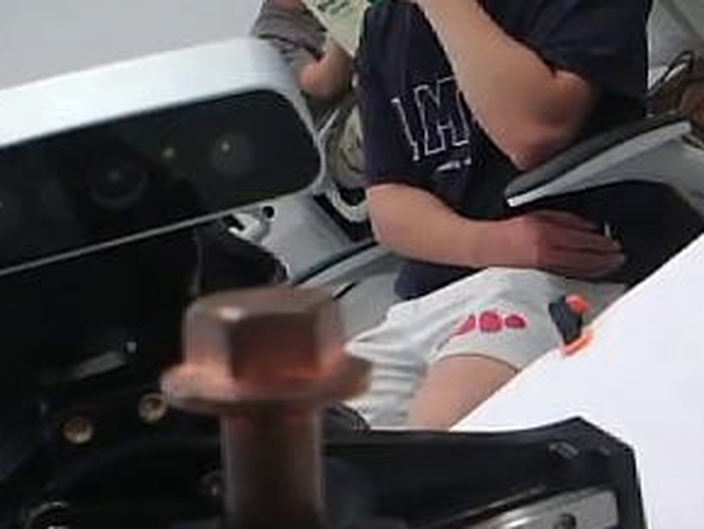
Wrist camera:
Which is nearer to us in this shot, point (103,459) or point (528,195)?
point (103,459)
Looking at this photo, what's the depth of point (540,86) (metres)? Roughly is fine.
1.3
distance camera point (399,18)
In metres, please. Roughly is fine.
1.5
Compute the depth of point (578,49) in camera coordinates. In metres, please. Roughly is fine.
1.3
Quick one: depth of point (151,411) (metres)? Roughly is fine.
0.2
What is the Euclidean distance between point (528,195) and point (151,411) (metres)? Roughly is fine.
1.1
